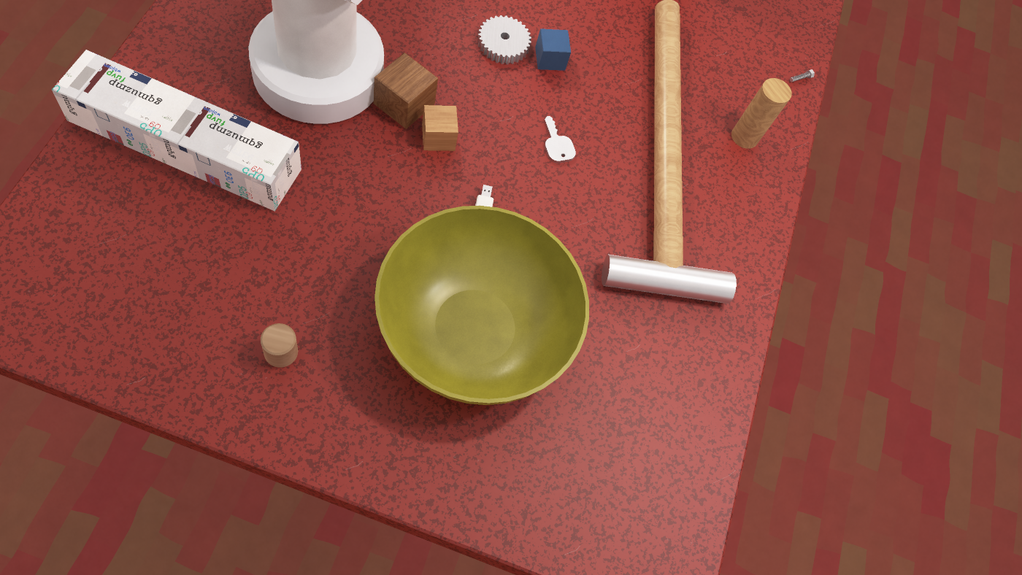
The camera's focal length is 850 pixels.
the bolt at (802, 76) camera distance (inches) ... 34.0
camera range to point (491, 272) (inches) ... 27.9
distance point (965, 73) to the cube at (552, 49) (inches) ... 65.6
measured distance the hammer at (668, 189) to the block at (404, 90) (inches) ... 9.7
